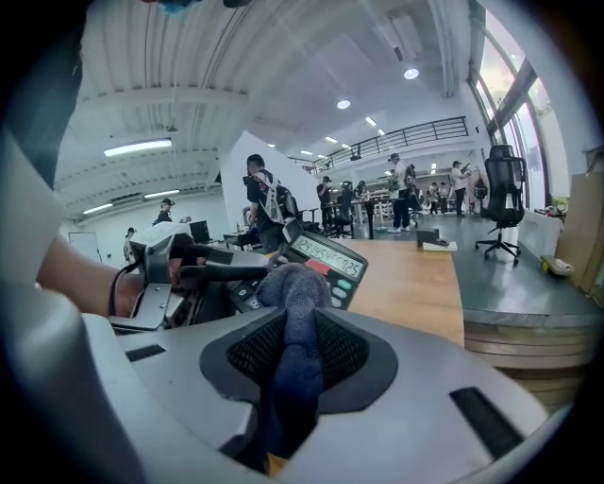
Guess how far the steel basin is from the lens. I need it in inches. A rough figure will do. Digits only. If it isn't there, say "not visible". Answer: not visible
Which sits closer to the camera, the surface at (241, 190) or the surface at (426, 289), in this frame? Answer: surface at (426, 289)
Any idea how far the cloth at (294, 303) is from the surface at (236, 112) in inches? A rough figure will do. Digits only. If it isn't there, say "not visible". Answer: 110
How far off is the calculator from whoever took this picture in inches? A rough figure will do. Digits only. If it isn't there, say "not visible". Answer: 7
